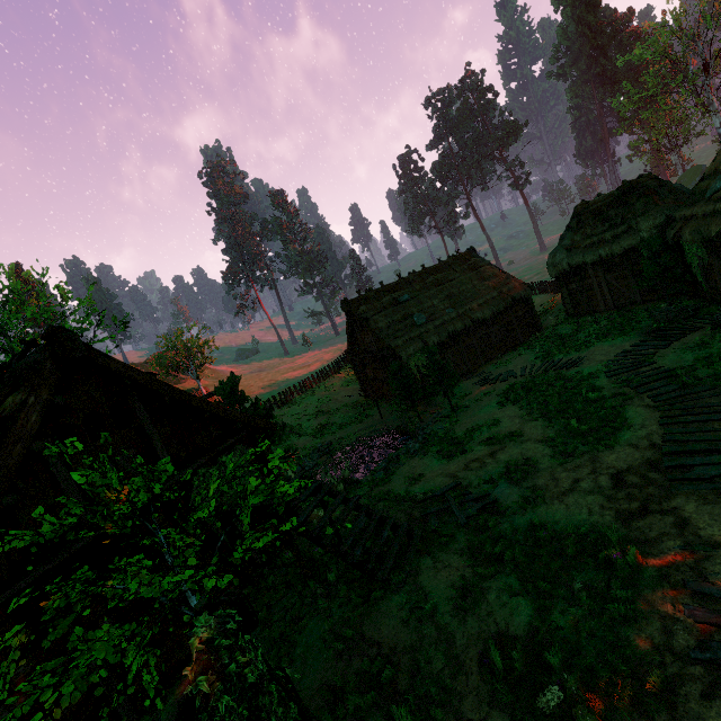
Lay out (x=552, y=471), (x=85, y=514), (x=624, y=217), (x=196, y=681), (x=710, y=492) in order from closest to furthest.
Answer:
(x=196, y=681) → (x=710, y=492) → (x=85, y=514) → (x=552, y=471) → (x=624, y=217)

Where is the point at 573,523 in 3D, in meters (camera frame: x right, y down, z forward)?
(4.46, 3.40, 7.53)

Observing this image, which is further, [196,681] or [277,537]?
[277,537]

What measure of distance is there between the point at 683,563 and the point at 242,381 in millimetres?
54327

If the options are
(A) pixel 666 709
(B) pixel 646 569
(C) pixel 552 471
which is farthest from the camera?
(C) pixel 552 471

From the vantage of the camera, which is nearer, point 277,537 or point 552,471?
point 552,471

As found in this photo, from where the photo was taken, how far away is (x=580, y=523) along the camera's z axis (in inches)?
293

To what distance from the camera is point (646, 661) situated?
467cm

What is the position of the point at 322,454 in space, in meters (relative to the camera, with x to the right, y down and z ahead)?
(-2.21, 5.52, 21.14)

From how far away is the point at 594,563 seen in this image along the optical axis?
6.23 meters

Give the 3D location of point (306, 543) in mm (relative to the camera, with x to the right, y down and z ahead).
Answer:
(-1615, 5526, 10883)

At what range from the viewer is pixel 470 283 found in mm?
26781

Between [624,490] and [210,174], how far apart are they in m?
87.0

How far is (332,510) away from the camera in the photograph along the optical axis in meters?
8.89

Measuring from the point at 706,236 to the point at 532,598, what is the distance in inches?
613

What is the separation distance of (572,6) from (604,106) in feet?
55.6

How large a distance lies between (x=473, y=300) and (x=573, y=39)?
232 feet

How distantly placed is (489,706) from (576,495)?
4874 mm

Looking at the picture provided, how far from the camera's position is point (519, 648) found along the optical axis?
5.35 meters

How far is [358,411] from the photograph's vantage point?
1060 inches

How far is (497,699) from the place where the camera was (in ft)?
16.9

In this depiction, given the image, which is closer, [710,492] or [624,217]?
[710,492]

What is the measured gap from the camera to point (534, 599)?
6.11 m
